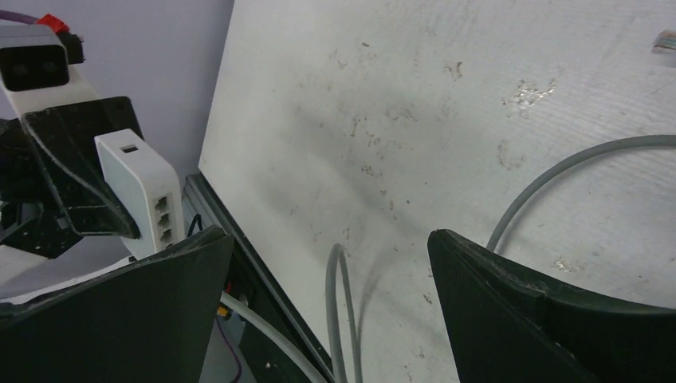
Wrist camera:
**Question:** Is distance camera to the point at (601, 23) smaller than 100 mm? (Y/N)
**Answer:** N

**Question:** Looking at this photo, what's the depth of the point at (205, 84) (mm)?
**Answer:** 722 mm.

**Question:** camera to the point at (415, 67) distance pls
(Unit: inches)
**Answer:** The depth is 13 in.

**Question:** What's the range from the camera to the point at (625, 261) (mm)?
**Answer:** It's about 214 mm away.

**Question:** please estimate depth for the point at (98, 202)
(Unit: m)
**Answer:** The point at (98, 202) sits about 0.26 m away.

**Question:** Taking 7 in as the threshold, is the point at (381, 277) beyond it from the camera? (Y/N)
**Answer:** Y

